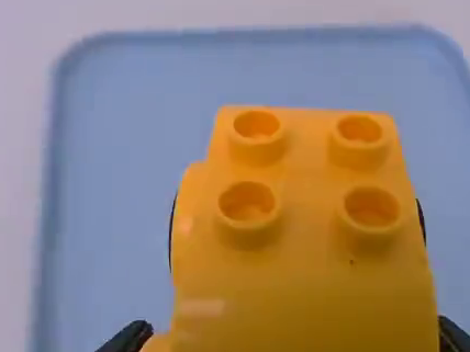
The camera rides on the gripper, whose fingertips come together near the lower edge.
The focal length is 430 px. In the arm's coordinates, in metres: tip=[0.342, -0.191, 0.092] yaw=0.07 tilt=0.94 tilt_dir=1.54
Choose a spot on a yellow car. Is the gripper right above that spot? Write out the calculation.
Yellow car: pixel (304, 269)
Going straight down, the gripper lands at: (292, 343)
Error right in the image: about -0.003 m
Error up in the image: about 0.005 m
Image right, in the arm's axes = (cos(yaw), sin(yaw)) = (cos(0.07), sin(0.07)) = (0.998, 0.070)
Image up, in the arm's axes = (-sin(yaw), cos(yaw)) = (-0.070, 0.998)
Move = error right * image right + error up * image up = -0.003 * (0.998, 0.070) + 0.005 * (-0.070, 0.998) = (-0.003, 0.005) m
Goal = tip + move = (0.342, -0.191) + (-0.003, 0.005) = (0.339, -0.186) m
Length of the move = sqrt((-0.003)^2 + 0.005^2) = 0.006 m
Lined up (within 0.02 m)? 0.006 < 0.02, so yes
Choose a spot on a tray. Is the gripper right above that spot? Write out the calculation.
Tray: pixel (133, 137)
Going straight down, the gripper lands at: (292, 343)
Error right in the image: about -0.080 m
Error up in the image: about 0.135 m
Image right, in the arm's axes = (cos(yaw), sin(yaw)) = (cos(0.07), sin(0.07)) = (0.998, 0.070)
Image up, in the arm's axes = (-sin(yaw), cos(yaw)) = (-0.070, 0.998)
Move = error right * image right + error up * image up = -0.080 * (0.998, 0.070) + 0.135 * (-0.070, 0.998) = (-0.089, 0.129) m
Goal = tip + move = (0.342, -0.191) + (-0.089, 0.129) = (0.253, -0.062) m
Length of the move = sqrt((-0.089)^2 + 0.129^2) = 0.157 m
Lined up (within 0.02 m)? 0.157 >= 0.02, so no
